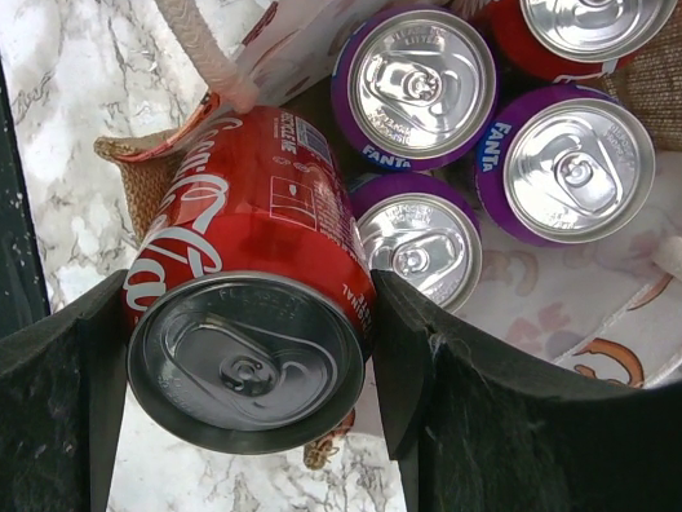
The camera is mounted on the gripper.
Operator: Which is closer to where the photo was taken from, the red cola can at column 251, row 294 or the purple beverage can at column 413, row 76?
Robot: the red cola can
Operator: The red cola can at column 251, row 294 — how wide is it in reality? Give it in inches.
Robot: 2 inches
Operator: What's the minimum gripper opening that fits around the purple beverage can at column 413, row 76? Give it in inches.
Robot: 2 inches
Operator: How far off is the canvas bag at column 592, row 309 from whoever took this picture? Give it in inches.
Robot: 8 inches
